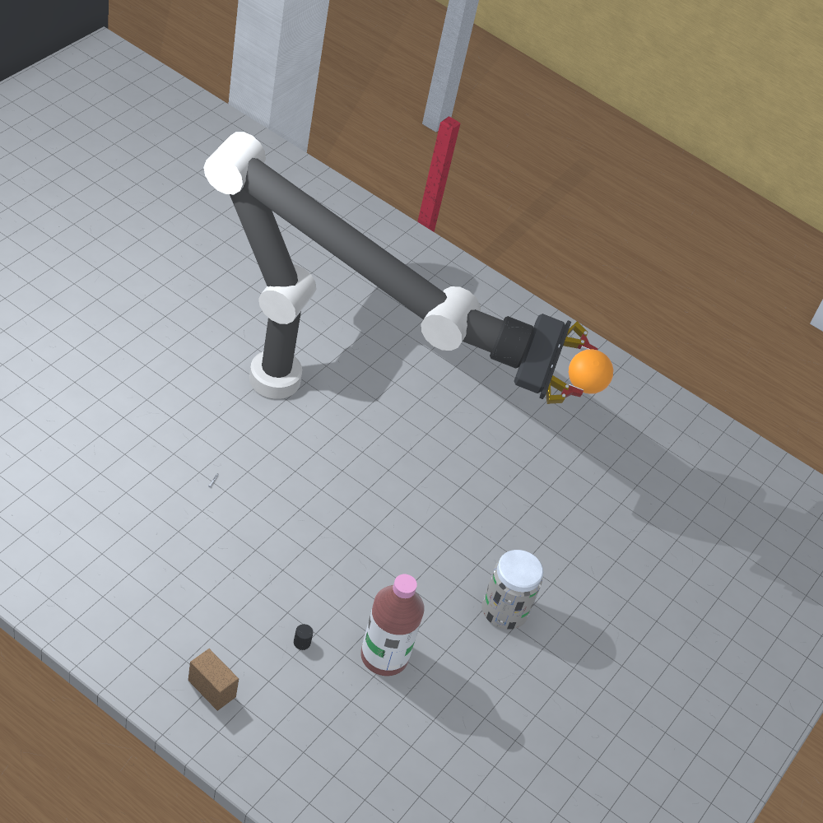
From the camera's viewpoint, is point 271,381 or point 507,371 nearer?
point 271,381

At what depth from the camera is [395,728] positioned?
200.8 cm

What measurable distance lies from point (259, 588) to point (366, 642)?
0.188 meters

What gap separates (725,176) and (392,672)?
275.2cm

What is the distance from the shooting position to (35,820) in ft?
9.004

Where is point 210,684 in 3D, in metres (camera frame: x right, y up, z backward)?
(-0.265, -0.360, -1.954)

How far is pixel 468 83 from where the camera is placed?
4.496 m

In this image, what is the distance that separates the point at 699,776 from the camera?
80.31 inches

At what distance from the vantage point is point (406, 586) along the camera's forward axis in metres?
1.950

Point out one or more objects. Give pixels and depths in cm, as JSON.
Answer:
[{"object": "cap", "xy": [303, 636], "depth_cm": 204.5}, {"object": "jar", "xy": [513, 589], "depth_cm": 207.3}]

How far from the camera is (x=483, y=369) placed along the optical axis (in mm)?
2485

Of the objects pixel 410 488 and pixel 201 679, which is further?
pixel 410 488

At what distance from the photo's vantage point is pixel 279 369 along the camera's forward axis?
2333 millimetres

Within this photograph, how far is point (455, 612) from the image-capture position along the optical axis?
7.055 ft

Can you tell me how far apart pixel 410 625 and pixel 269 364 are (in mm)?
551

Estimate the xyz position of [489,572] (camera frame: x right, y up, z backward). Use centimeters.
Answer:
(11.6, -24.0, -220.8)

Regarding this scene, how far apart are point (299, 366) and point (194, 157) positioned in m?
0.568

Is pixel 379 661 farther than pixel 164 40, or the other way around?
pixel 164 40
